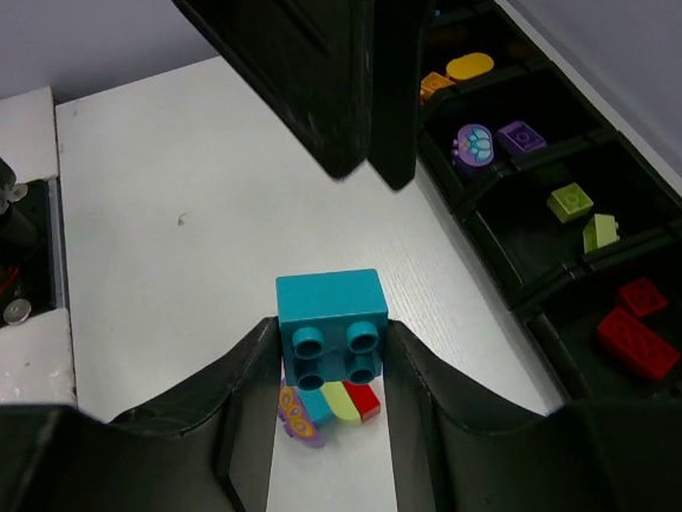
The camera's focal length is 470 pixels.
The distance from the camera to the teal lego @ column 333, row 325 is 133 mm.
From the lens, the spot at pixel column 247, row 316 is about 480 mm away.
From the viewpoint, the spot at pixel column 467, row 272 is farther than the spot at pixel column 424, row 420 by approximately 416 mm.
Of the spot at pixel column 420, row 412 and the spot at pixel column 78, row 335, the one with the larger depth is the spot at pixel column 78, row 335.
In camera coordinates, the spot at pixel column 280, row 429 has a depth of 420 mm.
The depth of the spot at pixel column 359, row 388 is 405 mm.
